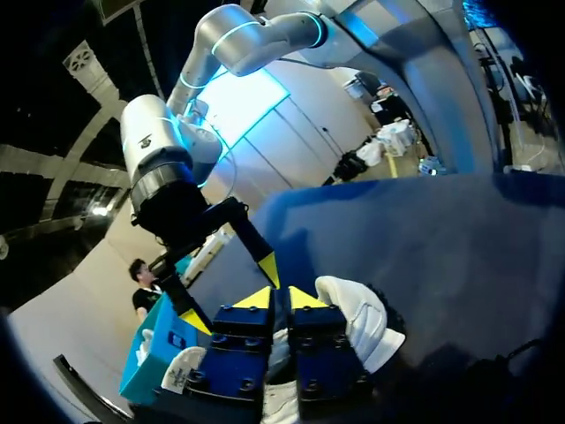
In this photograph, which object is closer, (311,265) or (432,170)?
(311,265)

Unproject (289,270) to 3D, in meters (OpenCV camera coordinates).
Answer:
(0.018, 0.123, 0.411)

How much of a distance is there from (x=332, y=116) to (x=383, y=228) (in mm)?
2458

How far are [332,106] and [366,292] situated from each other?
8.797 feet

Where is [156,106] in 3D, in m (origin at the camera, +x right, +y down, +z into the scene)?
(-0.200, -0.176, 0.211)

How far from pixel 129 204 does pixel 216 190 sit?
125.0 centimetres

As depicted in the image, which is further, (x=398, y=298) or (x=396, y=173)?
(x=396, y=173)

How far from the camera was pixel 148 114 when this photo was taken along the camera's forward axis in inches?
7.73

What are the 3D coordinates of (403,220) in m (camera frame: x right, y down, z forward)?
(0.208, 0.007, 0.271)

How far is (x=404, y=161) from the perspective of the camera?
1616 millimetres

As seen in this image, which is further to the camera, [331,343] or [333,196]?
[333,196]

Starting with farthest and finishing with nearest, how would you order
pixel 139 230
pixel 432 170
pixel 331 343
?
1. pixel 139 230
2. pixel 432 170
3. pixel 331 343

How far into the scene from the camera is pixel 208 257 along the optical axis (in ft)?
6.738

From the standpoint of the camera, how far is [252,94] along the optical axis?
1.337 metres

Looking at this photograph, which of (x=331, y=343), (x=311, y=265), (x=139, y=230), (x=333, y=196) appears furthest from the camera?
(x=139, y=230)

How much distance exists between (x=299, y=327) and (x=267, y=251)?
126 millimetres

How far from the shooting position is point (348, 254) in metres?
0.317

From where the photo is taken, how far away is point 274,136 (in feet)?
6.966

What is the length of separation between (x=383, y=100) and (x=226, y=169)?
6.970 ft

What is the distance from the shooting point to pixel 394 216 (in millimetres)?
293

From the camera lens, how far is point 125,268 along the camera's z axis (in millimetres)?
1858

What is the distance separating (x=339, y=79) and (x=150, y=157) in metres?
2.915

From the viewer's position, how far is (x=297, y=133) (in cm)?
217.6
